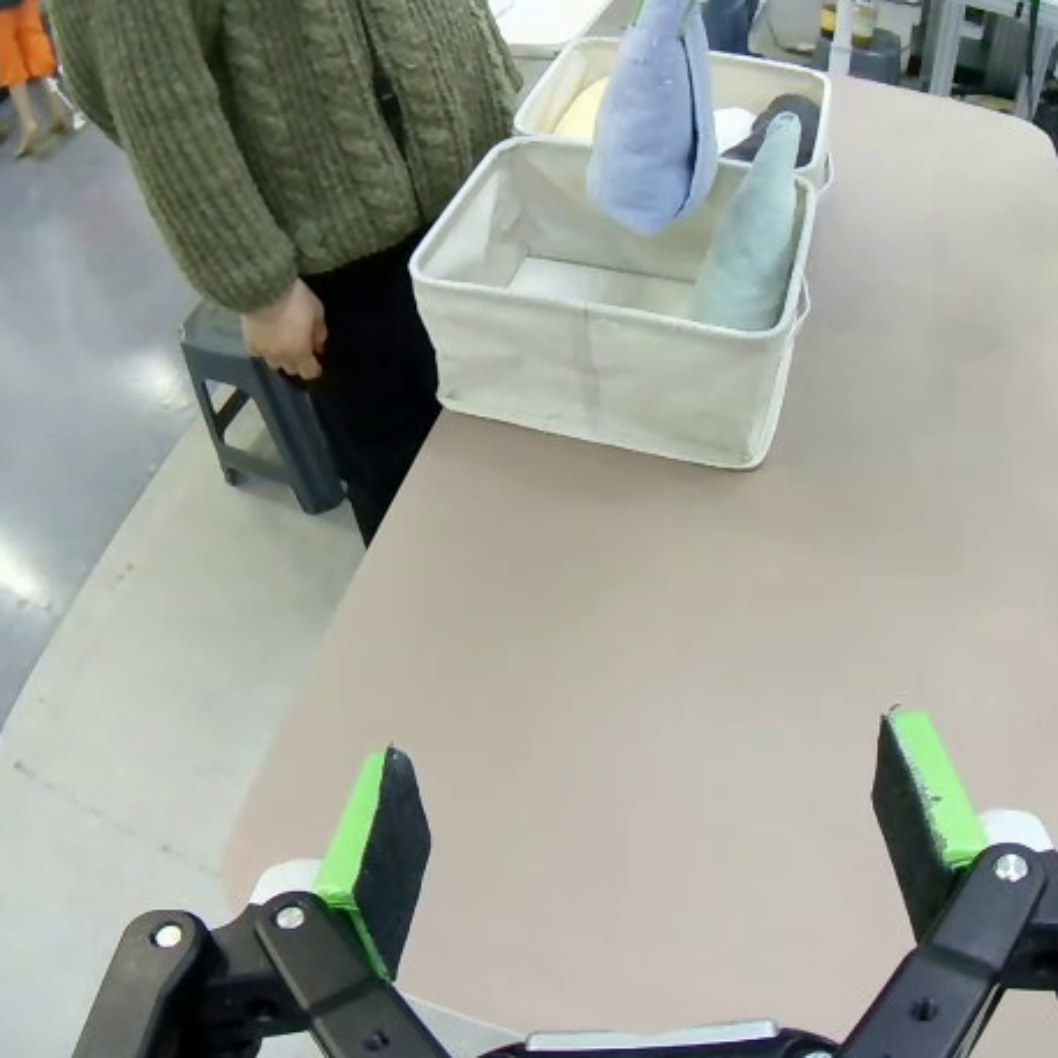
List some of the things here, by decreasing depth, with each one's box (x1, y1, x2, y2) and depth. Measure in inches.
- gray plastic stool: [183, 303, 345, 514], 57.6 in
- white fabric storage bin: [514, 37, 833, 192], 31.5 in
- light green stuffed toy: [690, 113, 801, 331], 23.7 in
- white fabric storage bin: [412, 139, 815, 468], 22.6 in

